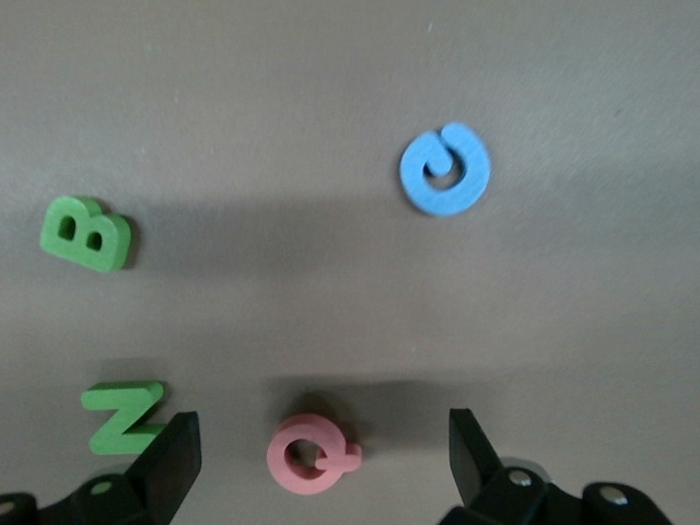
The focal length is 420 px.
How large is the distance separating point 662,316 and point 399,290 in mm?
102

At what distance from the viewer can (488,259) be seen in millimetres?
164

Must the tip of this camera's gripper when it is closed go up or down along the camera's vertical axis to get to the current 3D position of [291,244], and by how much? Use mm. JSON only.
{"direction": "up", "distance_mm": 68}

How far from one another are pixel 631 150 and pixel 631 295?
0.06 meters

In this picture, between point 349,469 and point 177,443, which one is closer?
point 177,443

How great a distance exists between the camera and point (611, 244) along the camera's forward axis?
0.525 ft

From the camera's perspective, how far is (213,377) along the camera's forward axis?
179mm

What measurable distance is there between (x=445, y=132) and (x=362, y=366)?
0.10m

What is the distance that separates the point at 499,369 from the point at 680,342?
0.07 metres

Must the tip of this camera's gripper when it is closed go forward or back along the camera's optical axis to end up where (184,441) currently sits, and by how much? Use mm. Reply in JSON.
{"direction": "back", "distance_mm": 29}

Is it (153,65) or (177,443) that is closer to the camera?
(177,443)

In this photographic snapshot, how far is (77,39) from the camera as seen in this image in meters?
0.16

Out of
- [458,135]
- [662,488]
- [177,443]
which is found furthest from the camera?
[662,488]

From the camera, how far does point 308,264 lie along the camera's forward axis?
169 millimetres

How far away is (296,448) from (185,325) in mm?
71

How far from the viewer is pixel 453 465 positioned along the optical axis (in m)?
0.14

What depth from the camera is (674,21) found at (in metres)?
0.15

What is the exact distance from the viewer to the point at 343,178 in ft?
0.54

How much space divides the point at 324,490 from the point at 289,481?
1.8cm

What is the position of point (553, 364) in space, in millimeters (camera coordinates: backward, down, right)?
(-168, 40, 80)

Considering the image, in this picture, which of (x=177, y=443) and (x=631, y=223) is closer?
(x=177, y=443)

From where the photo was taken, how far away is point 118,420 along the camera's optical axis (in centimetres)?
17.6

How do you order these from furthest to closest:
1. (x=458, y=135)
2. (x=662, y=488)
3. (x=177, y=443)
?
(x=662, y=488)
(x=458, y=135)
(x=177, y=443)

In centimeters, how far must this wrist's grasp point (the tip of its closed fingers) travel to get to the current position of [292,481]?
3.5

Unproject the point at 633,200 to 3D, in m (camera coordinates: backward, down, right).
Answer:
(-0.157, -0.024, 0.105)

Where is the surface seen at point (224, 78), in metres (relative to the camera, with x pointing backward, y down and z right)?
(-0.161, -0.071, -0.049)

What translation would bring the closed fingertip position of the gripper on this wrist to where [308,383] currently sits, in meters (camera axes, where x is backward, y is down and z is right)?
(-0.013, -0.010, -0.007)
